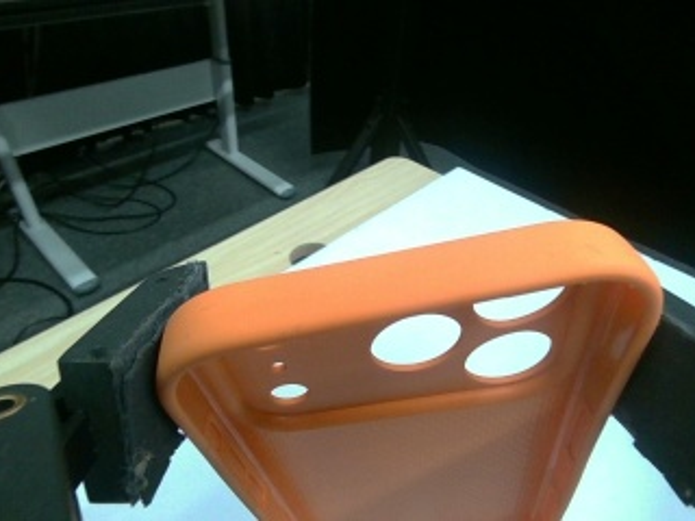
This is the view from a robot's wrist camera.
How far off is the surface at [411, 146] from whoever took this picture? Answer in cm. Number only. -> 163.4
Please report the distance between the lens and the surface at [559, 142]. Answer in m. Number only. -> 1.148
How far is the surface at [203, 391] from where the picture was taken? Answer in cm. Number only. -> 7.9
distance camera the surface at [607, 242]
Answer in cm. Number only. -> 6.7
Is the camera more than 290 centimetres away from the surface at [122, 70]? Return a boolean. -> false
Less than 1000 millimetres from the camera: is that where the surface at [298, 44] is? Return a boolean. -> false
